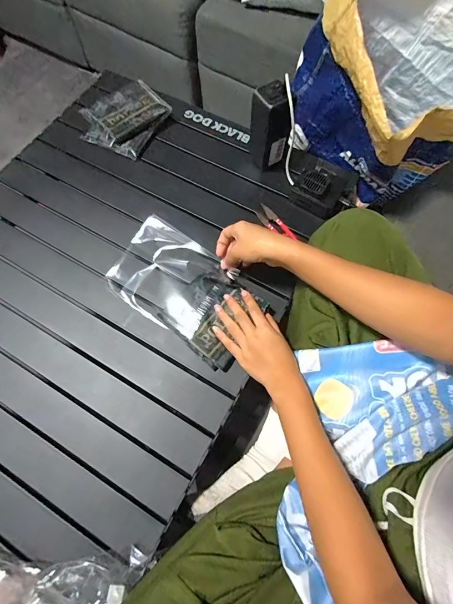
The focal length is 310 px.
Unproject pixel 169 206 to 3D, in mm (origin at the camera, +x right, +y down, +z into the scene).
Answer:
(-104, -173, 563)

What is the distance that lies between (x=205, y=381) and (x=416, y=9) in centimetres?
67.6

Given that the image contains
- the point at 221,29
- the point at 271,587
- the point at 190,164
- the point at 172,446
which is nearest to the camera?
the point at 271,587

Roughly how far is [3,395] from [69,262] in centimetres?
22.3

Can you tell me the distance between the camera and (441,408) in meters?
0.362

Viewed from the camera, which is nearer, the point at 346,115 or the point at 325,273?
the point at 325,273

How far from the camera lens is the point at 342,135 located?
0.546 metres

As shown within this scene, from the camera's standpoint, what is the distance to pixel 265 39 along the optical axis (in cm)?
84.3

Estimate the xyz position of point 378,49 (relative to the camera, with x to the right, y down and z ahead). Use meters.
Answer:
(0.277, -0.458, 0.564)

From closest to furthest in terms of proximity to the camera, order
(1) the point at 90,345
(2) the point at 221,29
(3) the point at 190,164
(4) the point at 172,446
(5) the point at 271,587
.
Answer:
1. (5) the point at 271,587
2. (4) the point at 172,446
3. (1) the point at 90,345
4. (3) the point at 190,164
5. (2) the point at 221,29

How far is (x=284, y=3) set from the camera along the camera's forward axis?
0.792m

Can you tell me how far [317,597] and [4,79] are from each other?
1.994 m

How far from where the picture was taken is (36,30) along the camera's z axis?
1.198m

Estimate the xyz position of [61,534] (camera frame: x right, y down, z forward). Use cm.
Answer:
(-20.6, 29.1, 38.8)

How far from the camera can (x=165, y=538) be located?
1.281 feet

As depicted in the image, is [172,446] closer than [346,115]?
Yes

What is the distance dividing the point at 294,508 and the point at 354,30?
0.623m

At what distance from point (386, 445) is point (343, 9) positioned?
59.1 centimetres

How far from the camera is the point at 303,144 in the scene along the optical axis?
60.6cm

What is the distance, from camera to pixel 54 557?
1.242 ft

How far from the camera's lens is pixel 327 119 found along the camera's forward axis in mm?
543

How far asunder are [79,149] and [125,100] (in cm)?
13.5

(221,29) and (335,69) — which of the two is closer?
(335,69)
